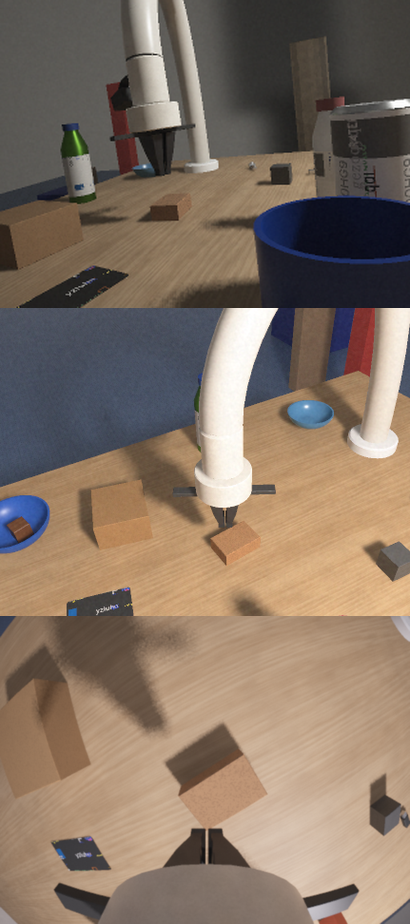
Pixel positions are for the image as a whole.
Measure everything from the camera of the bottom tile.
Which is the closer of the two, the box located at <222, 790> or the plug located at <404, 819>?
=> box
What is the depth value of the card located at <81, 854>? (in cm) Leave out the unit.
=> 20.3
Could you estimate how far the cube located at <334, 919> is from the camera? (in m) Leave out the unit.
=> 0.233
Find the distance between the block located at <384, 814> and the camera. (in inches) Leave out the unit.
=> 6.2
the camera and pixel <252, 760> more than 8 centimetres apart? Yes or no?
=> yes
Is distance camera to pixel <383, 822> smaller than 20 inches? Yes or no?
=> yes
